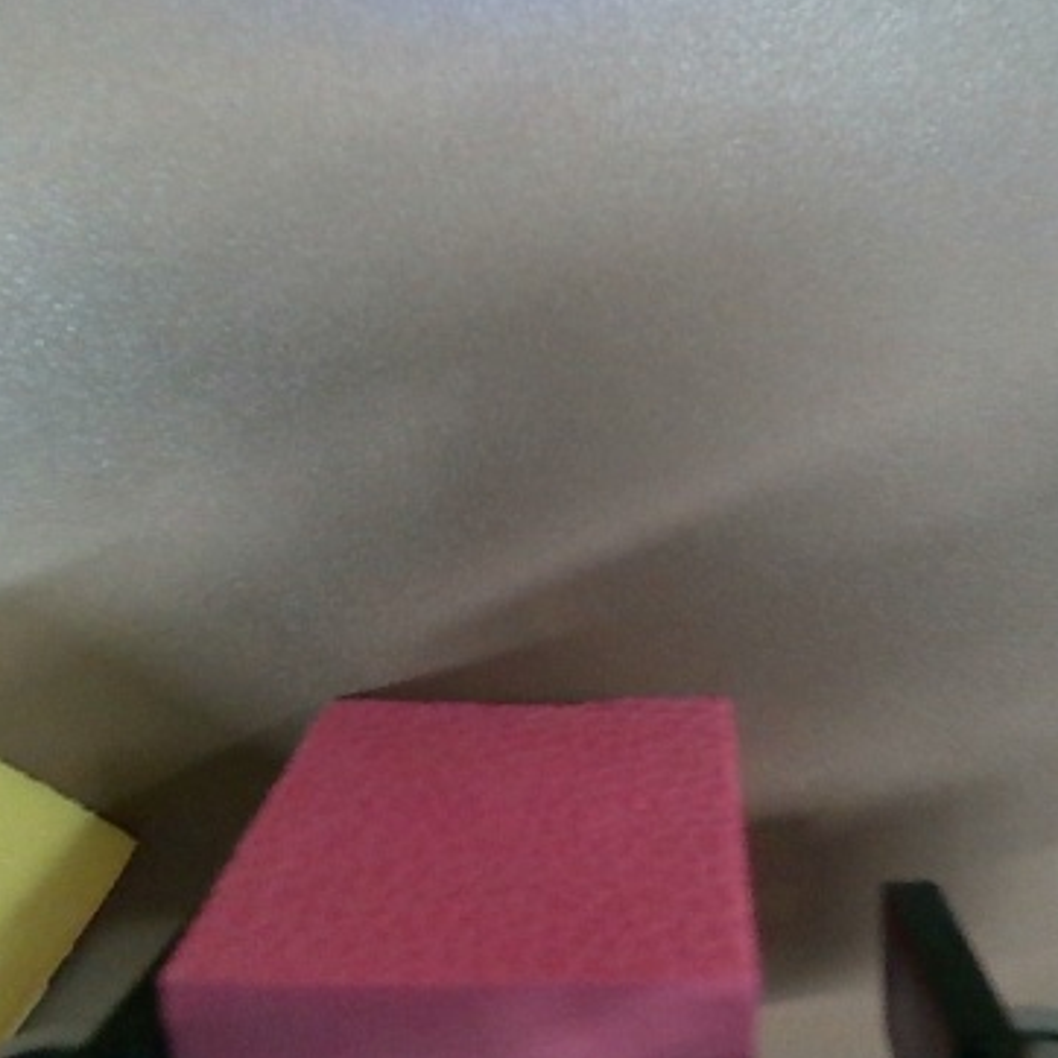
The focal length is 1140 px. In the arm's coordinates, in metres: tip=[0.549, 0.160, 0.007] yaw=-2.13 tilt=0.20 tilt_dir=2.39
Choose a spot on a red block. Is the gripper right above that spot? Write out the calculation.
Red block: at (460, 971)
Going straight down, the gripper lands at: (585, 854)
Error right in the picture ~ -0.008 m
Error up in the picture ~ 0.027 m (as if seen from straight overhead; perspective puts the point's pixel below the landing spot)
Picture right, in the arm's axes = (cos(yaw), sin(yaw)) = (cos(-2.13), sin(-2.13)) = (-0.531, -0.848)
Picture up, in the arm's axes = (-sin(yaw), cos(yaw)) = (0.848, -0.531)
Move = error right * picture right + error up * picture up = -0.008 * (-0.531, -0.848) + 0.027 * (0.848, -0.531) = (0.027, -0.008) m
Target = tip + move = (0.549, 0.160) + (0.027, -0.008) = (0.576, 0.152) m
Distance to move = sqrt(0.027**2 + (-0.008)**2) = 0.028 m
Lined up (within 0.02 m)? 0.028 >= 0.02, so no
